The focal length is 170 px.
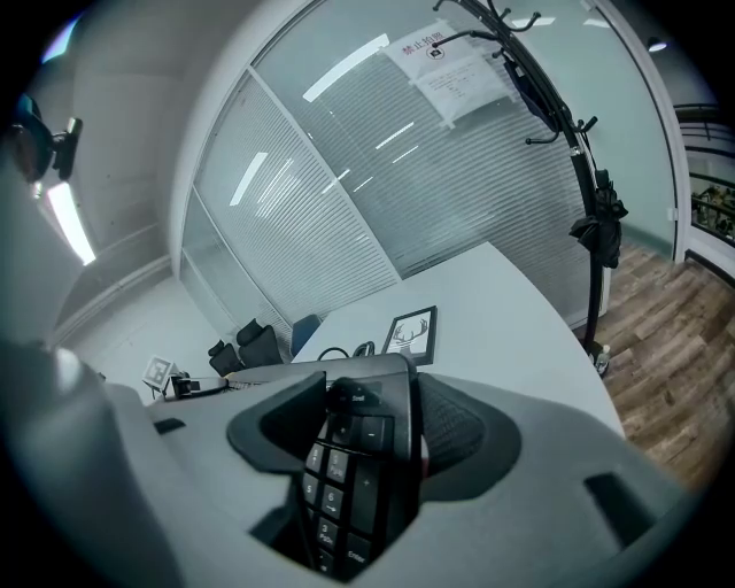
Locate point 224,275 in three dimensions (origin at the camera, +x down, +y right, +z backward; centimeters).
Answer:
(-11.8, -145.8, -144.6)

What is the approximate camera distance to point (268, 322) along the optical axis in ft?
5.052

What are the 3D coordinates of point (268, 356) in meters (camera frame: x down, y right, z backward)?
(0.656, -0.938, -1.414)

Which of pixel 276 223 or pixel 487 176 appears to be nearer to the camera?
pixel 487 176

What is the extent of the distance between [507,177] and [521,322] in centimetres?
60.2

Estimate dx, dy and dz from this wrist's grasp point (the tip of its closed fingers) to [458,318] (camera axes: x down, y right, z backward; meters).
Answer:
(0.028, 0.236, -0.297)

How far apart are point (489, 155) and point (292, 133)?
909 mm

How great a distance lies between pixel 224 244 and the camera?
1.218 meters

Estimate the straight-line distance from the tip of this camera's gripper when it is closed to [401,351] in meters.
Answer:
0.341

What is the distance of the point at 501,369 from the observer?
0.764 ft

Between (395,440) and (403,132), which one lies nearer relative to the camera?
(395,440)

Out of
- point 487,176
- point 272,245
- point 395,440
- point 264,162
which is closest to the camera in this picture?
point 395,440

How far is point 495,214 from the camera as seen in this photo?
0.588 metres

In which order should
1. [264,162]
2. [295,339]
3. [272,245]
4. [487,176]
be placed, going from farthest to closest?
[295,339], [272,245], [264,162], [487,176]

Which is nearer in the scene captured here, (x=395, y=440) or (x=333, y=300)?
(x=395, y=440)

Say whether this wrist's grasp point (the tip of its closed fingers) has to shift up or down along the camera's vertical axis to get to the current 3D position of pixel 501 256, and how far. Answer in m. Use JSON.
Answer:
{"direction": "up", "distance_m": 0.154}

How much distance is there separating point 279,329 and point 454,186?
1.713 m

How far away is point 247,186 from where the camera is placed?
34.66 inches

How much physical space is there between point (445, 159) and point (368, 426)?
0.809 m

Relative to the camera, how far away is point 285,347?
167.2cm

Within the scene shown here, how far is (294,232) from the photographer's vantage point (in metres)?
0.943

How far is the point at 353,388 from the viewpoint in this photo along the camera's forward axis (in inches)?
4.07

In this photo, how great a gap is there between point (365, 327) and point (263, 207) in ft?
3.129

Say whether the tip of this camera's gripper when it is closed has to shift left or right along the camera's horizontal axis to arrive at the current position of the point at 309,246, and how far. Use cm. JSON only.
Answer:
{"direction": "left", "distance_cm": 33.6}

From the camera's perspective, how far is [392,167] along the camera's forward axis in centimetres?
63.6

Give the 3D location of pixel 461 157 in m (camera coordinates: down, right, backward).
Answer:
(-0.503, 0.361, -0.530)

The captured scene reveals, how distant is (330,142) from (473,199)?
0.681 m
